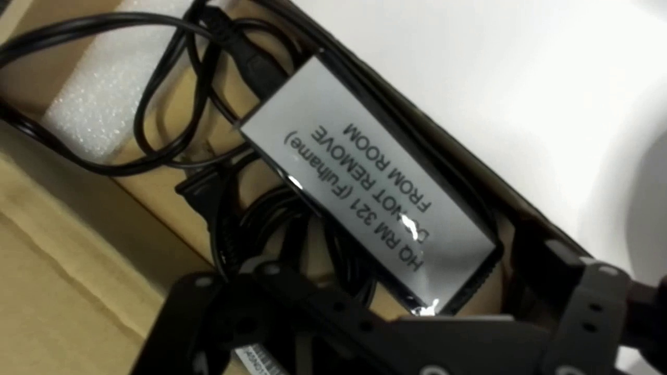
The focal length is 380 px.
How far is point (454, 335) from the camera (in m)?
0.091
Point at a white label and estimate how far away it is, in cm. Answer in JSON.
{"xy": [344, 160], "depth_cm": 14.6}
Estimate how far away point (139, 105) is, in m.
0.185
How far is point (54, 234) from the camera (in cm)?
14.3
